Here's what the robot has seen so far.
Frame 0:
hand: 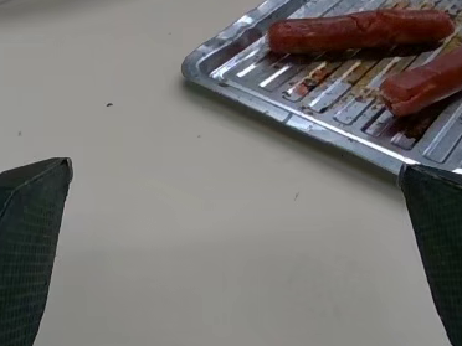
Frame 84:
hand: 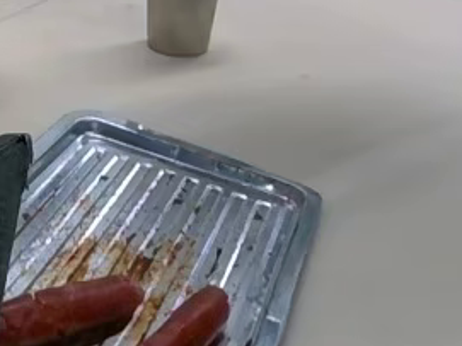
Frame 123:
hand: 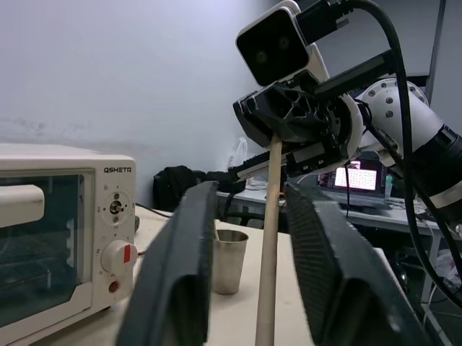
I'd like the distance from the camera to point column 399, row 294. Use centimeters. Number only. 5.8
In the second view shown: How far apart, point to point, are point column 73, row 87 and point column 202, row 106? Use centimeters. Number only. 8.5
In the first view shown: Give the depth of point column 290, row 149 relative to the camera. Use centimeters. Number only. 20.7
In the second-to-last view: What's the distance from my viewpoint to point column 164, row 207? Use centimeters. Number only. 32.8
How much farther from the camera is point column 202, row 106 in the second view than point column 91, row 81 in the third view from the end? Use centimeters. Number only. 20.3
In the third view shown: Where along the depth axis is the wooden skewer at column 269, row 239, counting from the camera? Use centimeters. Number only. 10.3
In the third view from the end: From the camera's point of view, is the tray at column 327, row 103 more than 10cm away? yes
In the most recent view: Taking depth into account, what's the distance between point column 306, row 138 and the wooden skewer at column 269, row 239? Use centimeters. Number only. 9.4
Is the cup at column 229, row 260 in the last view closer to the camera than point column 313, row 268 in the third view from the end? no
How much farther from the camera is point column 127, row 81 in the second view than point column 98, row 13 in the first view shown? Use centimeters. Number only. 16.6
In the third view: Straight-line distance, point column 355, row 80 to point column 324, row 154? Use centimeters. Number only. 5.5
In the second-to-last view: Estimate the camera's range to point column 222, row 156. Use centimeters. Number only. 36.9
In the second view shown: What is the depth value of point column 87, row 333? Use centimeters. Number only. 25.1
